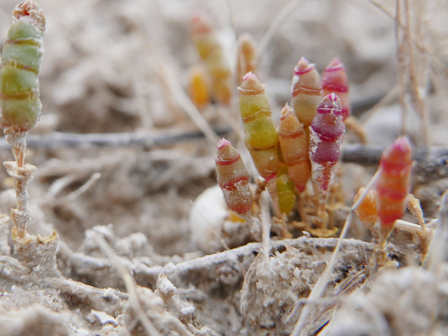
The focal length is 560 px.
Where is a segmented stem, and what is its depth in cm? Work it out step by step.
Location: (326, 145)
Endpoints: (319, 211), (331, 93)
Apparent size = √((331 − 319)² + (211 − 93)²) = 119 px
Physical size ≈ 1.4 cm
Distance = focal length × physical size / apparent size = 560 × 1.4 / 119 = 6.6 cm
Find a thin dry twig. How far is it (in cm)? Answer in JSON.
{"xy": [400, 50], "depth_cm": 8.2}
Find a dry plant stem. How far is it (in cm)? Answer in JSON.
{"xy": [412, 50], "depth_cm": 8.0}
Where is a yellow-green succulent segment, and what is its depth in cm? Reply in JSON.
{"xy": [22, 67], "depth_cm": 6.2}
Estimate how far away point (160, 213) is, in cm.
9.5
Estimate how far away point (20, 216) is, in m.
0.067
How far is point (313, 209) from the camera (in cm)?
7.5
